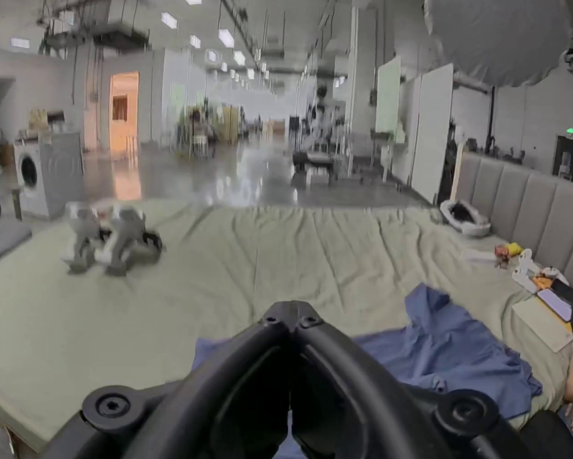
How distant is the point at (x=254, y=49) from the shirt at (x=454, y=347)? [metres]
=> 8.36 metres
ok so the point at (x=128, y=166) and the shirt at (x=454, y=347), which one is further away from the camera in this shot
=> the point at (x=128, y=166)
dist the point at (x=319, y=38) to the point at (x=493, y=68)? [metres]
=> 6.98 metres
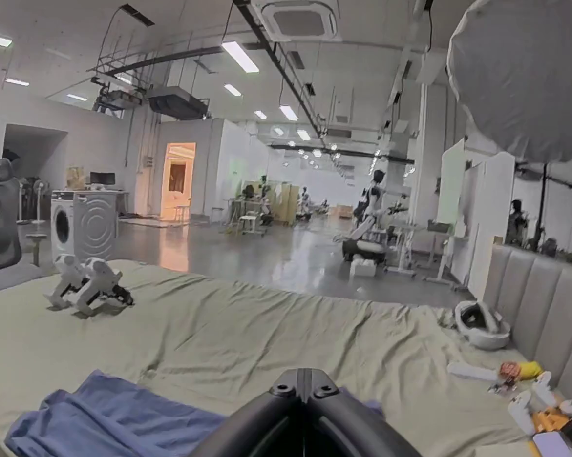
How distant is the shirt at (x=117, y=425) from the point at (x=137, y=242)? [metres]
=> 4.72 metres
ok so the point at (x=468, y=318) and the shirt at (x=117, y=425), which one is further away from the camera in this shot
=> the point at (x=468, y=318)
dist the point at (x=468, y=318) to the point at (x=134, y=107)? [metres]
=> 8.73 metres
